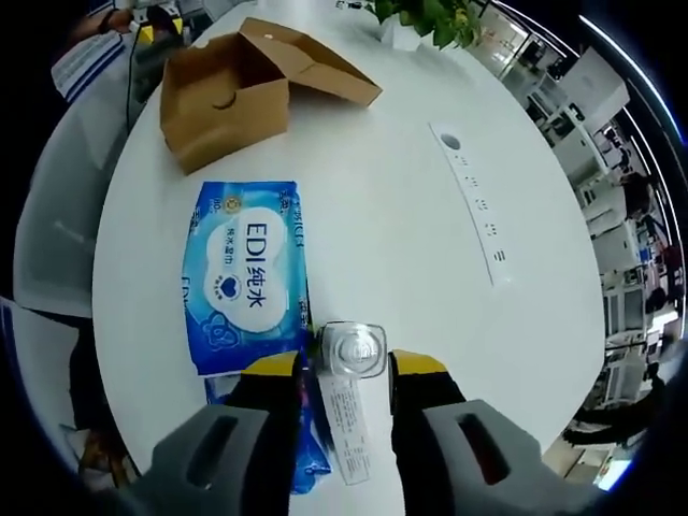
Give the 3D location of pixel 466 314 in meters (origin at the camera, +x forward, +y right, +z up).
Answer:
(0.244, 0.149, -0.074)

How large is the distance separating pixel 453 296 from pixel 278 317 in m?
0.198

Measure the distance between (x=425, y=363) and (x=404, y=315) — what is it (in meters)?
0.147

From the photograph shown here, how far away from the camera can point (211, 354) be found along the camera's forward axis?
0.148 m

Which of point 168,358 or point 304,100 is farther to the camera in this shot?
point 304,100

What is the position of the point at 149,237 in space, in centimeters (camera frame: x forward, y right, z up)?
(20.4, -24.2, 2.2)

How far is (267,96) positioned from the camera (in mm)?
200

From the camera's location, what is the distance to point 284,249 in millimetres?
190

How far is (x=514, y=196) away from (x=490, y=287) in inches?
8.14

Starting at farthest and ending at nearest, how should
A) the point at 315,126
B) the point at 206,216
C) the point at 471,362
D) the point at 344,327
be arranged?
the point at 315,126
the point at 471,362
the point at 206,216
the point at 344,327

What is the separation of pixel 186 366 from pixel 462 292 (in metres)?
0.331

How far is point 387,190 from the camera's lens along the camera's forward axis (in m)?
0.274

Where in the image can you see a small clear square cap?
(353, 349)

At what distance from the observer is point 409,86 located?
37.3 centimetres

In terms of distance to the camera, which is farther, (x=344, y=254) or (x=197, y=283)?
(x=344, y=254)

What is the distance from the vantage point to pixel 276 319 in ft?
0.563

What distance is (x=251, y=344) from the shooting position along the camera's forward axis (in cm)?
16.0

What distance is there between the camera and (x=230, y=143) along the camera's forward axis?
0.235m
